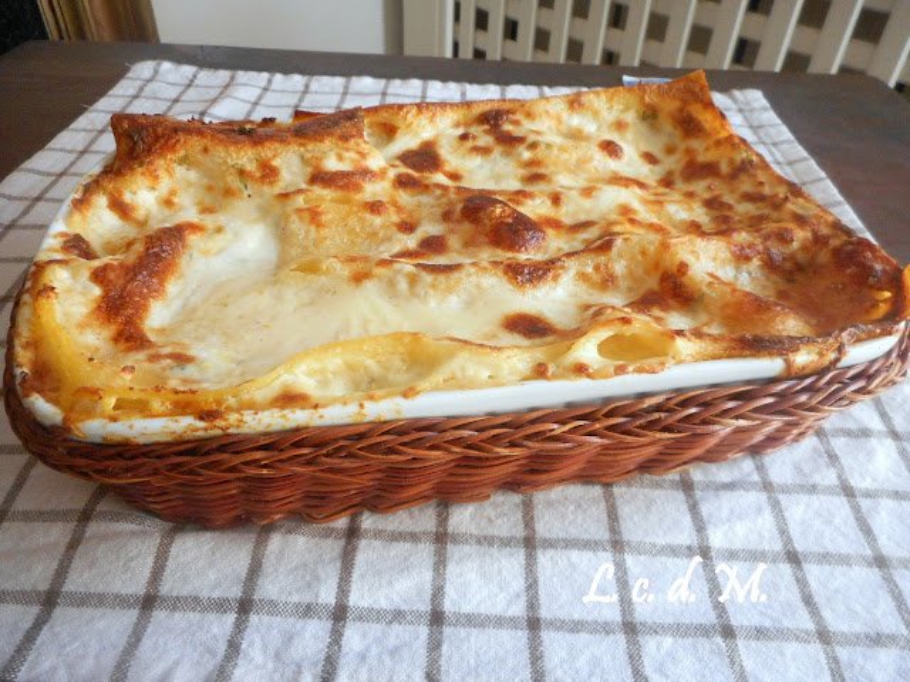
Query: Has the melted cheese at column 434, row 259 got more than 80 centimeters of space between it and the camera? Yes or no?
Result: No.
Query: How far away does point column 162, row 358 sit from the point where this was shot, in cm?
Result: 29.8
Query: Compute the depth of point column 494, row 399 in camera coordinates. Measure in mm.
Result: 284
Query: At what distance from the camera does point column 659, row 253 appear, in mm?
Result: 341
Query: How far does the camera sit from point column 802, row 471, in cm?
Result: 34.5
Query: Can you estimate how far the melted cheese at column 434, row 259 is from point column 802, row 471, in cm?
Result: 15.5
